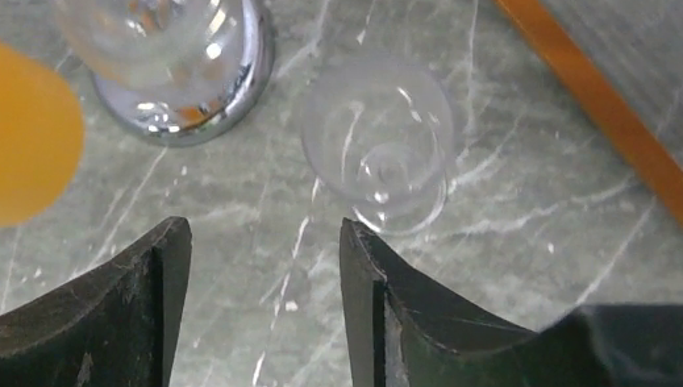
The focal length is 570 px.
**Question:** Could you figure out which of the surface at [0, 13] and the surface at [162, 253] is farther away? Tell me briefly.
**Answer:** The farther one is the surface at [0, 13].

**Question:** How far apart are the surface at [162, 253] and the surface at [302, 133] in real space, point to point, in metres? Tell me briefly.
**Answer:** ~0.308 m

**Question:** What's the z-distance of the surface at [50, 29] from the camera, in metres? Tell me briefly.
**Answer:** Around 0.450 m.

**Question:** Tell me how far into the scene the surface at [74, 75] sits, measured from the camera. [metres] Tell me briefly.
**Answer:** The surface at [74, 75] sits about 0.444 m away.

**Question:** does the camera sit more than 0.92 m from the surface at [302, 133]
**Answer:** nope

**Question:** distance from camera to the surface at [304, 366], in metres? Tell me briefly.
**Answer:** That's 0.402 m.

